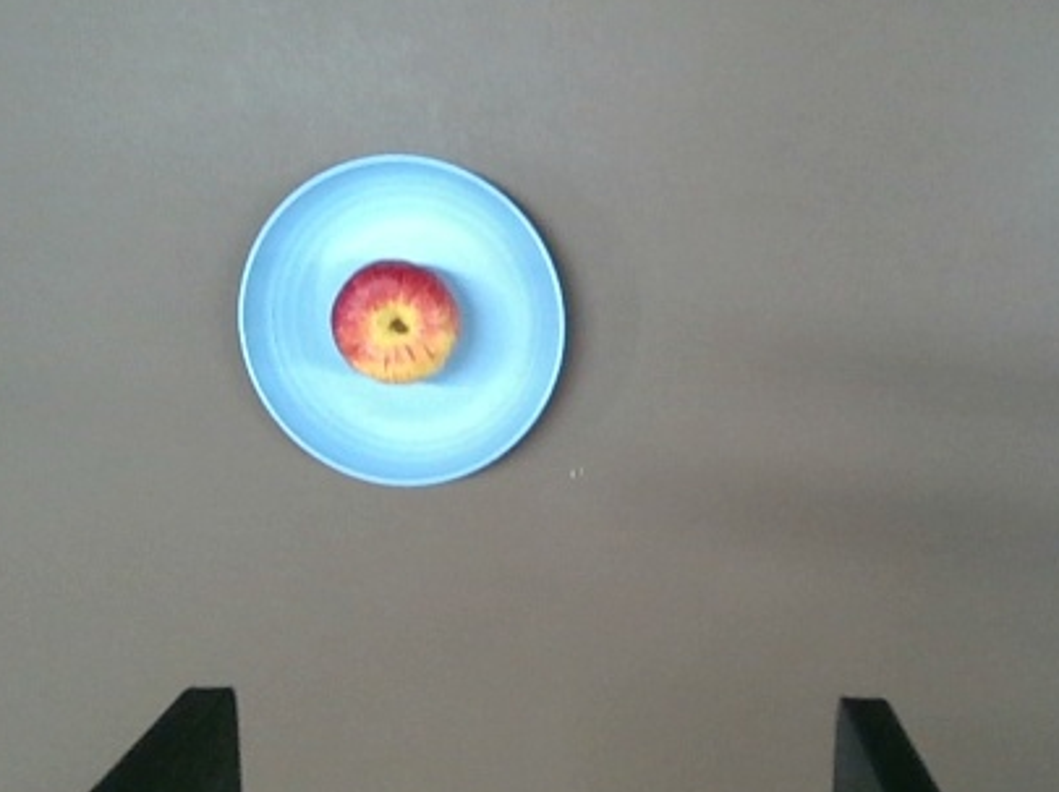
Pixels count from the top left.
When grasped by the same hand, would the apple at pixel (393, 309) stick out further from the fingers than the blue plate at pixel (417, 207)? no
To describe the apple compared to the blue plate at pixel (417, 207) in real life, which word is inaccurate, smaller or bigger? bigger
